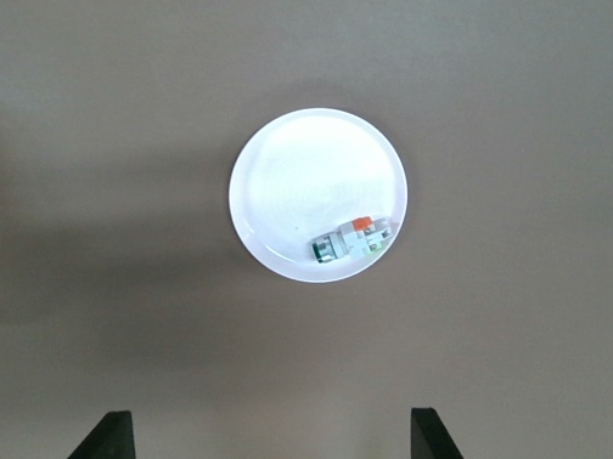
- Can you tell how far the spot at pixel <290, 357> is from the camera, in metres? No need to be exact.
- 0.56 m.
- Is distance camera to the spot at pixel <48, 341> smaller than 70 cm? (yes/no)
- Yes.
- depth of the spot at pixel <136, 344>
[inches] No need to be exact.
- 22 in.
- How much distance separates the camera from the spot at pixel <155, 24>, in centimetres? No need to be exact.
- 46 cm.
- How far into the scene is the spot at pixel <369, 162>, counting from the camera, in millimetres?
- 495 mm.
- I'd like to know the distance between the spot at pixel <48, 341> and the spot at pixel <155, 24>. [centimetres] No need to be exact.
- 38 cm.
